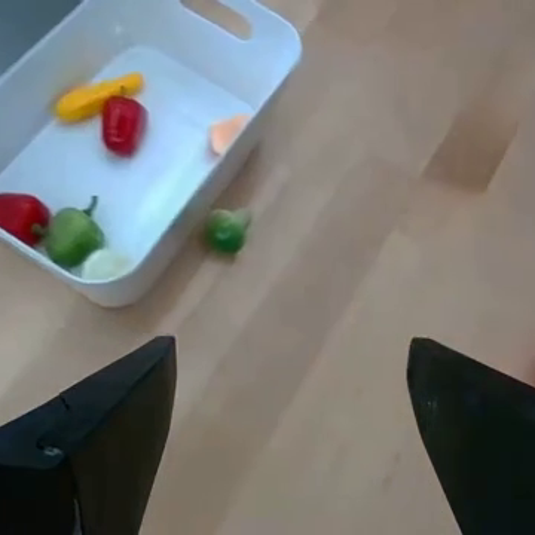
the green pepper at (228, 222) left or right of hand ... left
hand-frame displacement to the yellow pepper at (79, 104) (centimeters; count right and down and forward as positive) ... [-12.7, -5.2, 24.0]
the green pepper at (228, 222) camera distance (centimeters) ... 30.4
